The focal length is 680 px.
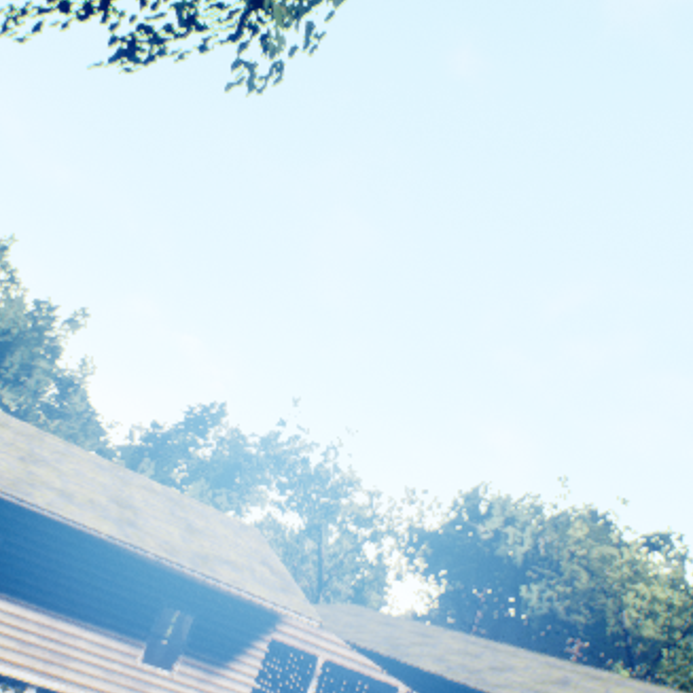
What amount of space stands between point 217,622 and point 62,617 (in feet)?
12.4

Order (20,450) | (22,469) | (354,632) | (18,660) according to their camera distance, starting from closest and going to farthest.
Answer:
(18,660) → (22,469) → (20,450) → (354,632)

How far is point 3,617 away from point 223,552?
567 cm

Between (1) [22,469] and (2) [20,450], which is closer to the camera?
(1) [22,469]

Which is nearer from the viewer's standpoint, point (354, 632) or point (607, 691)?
point (607, 691)

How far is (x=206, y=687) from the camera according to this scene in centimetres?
1583

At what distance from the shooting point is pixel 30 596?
14.3m

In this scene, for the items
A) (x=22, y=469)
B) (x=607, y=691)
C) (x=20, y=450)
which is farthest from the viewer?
(x=607, y=691)

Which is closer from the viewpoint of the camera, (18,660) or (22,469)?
(18,660)

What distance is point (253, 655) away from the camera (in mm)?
16587

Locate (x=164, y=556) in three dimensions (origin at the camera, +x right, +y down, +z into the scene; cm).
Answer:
(-419, 487, 1478)

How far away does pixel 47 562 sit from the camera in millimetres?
14638

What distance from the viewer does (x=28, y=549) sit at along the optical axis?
571 inches

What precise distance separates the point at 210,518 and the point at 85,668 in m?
6.55

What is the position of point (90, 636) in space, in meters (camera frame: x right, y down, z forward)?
(-5.99, 6.82, 14.74)

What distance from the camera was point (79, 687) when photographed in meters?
14.4

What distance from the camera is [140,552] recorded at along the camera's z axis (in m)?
14.6

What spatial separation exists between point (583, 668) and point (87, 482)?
18.8 meters

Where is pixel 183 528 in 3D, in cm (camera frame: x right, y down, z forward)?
(-449, 507, 1776)

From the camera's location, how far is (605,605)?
205 feet

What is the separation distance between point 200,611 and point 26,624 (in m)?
4.06

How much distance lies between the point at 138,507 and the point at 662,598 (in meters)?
62.1

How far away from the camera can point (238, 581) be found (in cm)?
1588
